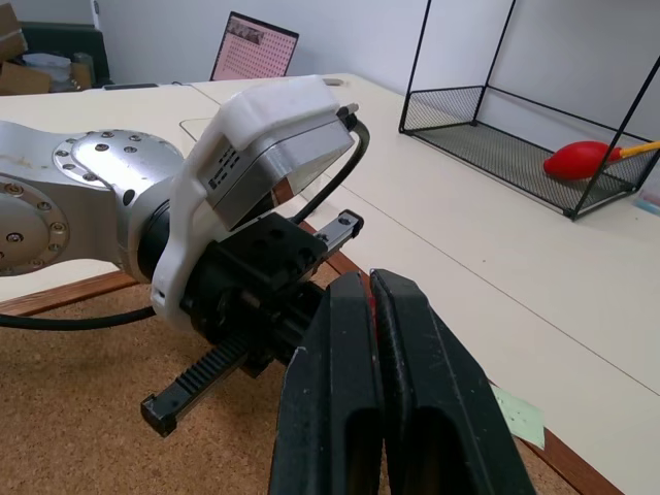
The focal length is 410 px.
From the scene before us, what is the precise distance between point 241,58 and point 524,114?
755mm

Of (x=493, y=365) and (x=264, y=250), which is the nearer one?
(x=264, y=250)

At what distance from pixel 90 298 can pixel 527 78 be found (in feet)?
2.206

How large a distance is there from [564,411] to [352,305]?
242mm

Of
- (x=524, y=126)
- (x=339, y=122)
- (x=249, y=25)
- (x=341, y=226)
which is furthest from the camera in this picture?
(x=249, y=25)

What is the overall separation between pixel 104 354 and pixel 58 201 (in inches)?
3.84

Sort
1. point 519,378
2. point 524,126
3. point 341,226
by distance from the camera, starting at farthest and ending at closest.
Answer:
point 524,126
point 519,378
point 341,226

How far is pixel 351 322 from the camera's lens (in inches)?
2.86

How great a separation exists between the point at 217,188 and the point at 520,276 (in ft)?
1.042

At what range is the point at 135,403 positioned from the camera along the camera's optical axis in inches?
7.98

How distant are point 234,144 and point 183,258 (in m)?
0.056

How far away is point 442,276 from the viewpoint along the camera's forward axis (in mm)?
348

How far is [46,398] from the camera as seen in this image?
19.9cm

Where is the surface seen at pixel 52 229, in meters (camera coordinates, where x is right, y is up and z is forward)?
(-0.117, 0.008, 0.173)

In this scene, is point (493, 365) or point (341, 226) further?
point (493, 365)

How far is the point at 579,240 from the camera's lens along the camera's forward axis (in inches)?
16.85

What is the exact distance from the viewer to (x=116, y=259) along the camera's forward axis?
0.190 metres

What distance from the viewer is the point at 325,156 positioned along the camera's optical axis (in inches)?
4.98

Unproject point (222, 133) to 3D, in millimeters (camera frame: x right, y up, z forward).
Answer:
(-29, 32, 113)

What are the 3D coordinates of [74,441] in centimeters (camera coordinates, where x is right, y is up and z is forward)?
(-11.4, -8.8, 18.3)

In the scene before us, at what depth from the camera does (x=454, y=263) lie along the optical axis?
366 mm

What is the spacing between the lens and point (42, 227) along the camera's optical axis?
0.554 ft

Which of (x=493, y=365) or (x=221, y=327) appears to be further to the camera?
(x=493, y=365)
